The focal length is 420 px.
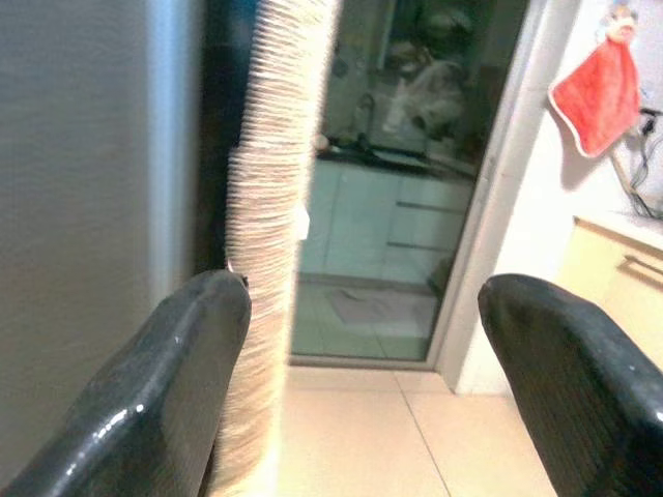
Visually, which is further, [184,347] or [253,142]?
[253,142]

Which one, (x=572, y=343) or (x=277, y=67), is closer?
(x=572, y=343)

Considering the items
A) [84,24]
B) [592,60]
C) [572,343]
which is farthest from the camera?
[592,60]

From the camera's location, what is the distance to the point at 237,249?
0.12 meters

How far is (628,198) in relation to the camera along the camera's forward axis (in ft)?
3.83

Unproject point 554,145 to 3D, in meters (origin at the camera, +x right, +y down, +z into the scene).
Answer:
(0.562, -0.282, 1.079)

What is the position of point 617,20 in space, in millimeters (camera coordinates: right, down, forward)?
(645, -540, 958)

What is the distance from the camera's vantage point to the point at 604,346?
0.06m

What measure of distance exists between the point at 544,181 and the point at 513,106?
21.8 cm

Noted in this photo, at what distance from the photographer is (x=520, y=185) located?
3.698 ft

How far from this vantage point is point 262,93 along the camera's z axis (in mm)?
105

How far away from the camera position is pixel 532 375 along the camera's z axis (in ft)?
0.26

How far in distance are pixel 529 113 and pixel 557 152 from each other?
0.13m

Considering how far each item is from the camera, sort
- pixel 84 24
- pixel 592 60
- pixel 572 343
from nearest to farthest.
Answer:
pixel 572 343, pixel 84 24, pixel 592 60

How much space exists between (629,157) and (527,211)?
28.5 centimetres

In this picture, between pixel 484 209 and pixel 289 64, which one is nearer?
pixel 289 64

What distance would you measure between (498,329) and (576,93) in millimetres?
1124

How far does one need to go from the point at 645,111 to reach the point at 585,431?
4.195ft

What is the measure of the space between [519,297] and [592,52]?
1162 mm

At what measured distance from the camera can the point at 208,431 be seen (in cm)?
8.2

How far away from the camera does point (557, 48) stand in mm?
1012

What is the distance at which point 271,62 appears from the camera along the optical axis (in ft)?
0.34

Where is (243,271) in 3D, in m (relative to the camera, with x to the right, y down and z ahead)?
(-0.026, 0.005, 0.118)
